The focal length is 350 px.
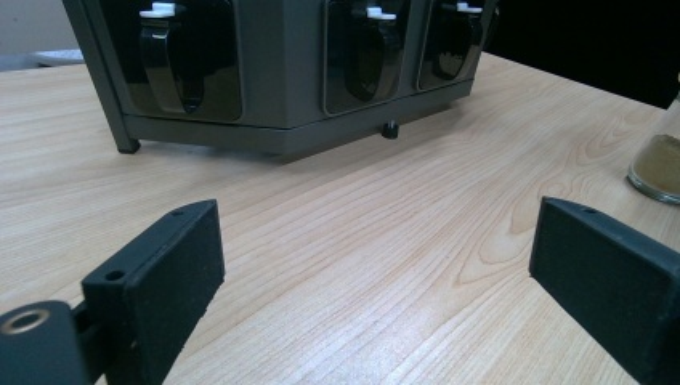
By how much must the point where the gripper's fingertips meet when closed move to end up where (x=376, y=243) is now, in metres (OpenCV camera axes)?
(0.013, 0.024, 0.103)

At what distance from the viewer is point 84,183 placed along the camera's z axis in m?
0.23

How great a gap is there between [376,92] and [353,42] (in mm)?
39

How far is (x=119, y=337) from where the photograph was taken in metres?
0.06

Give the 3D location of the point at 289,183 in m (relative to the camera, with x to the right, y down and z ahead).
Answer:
(-0.038, -0.007, 0.259)

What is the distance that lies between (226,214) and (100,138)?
0.488 ft

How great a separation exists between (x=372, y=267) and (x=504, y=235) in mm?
100

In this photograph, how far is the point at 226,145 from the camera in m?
0.26

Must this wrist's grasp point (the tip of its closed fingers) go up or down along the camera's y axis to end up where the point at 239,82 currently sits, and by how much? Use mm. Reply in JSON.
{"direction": "up", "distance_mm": 79}

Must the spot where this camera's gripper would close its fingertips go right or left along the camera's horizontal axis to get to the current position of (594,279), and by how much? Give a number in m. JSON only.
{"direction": "right", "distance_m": 0.048}

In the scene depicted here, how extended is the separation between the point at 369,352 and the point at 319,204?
0.359ft

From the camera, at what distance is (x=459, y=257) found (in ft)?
0.70

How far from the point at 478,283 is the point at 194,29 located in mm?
222

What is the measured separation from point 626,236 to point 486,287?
13.2cm

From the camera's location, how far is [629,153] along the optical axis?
1.186 ft

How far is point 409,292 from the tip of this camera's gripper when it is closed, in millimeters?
92

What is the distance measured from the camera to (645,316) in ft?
0.22

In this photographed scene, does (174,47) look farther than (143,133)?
No

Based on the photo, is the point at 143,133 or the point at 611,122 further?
the point at 611,122

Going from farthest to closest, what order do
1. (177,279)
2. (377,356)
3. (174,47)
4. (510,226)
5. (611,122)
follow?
(611,122) → (510,226) → (174,47) → (377,356) → (177,279)

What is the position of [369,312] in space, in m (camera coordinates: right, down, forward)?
(0.015, 0.060, 0.175)

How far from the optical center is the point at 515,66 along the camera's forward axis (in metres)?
0.62

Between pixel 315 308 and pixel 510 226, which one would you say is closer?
pixel 315 308

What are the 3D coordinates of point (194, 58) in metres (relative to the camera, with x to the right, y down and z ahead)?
(-0.089, -0.083, 0.213)

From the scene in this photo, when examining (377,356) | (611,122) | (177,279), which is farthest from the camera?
(611,122)

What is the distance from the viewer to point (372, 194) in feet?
0.84

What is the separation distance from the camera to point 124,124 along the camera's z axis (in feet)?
0.83
